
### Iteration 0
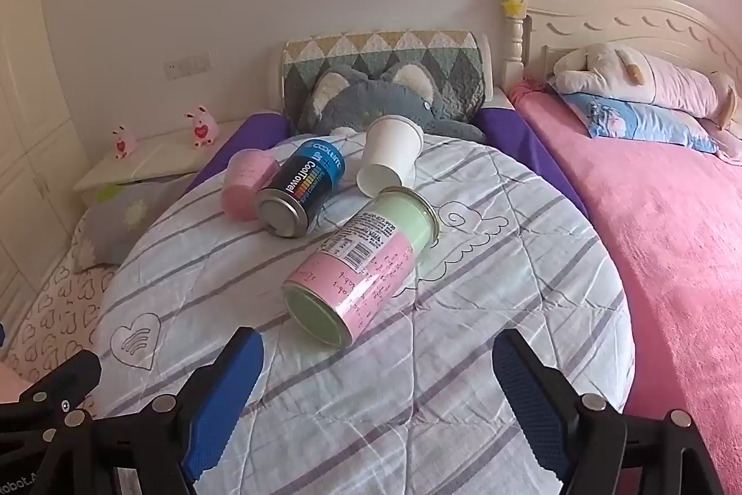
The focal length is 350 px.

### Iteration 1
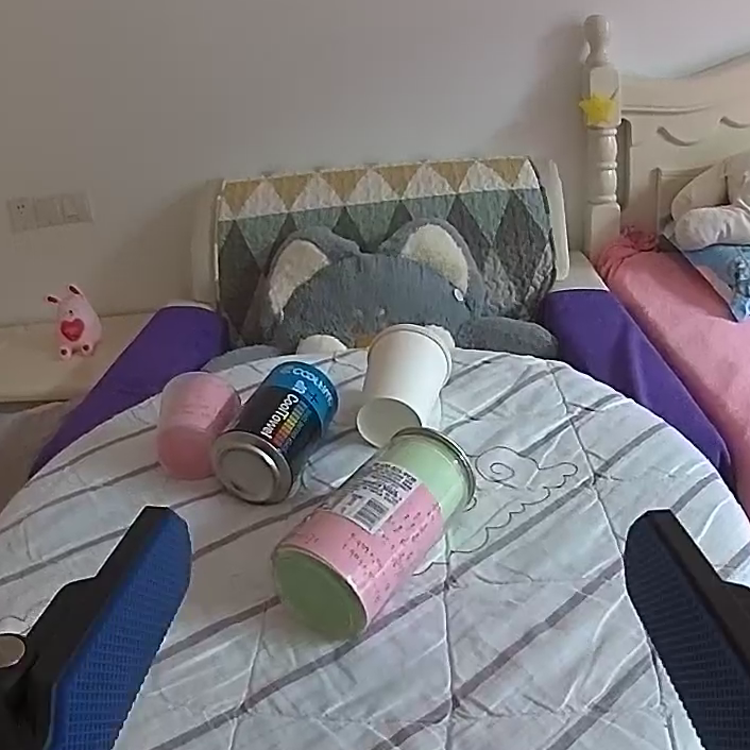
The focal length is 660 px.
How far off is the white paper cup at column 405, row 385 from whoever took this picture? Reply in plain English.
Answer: The white paper cup at column 405, row 385 sits about 20 in away.
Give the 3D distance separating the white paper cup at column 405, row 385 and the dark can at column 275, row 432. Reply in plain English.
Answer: roughly 4 in
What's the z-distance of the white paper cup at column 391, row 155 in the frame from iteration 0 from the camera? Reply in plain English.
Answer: The camera is 15 in from the white paper cup at column 391, row 155 in the frame from iteration 0.
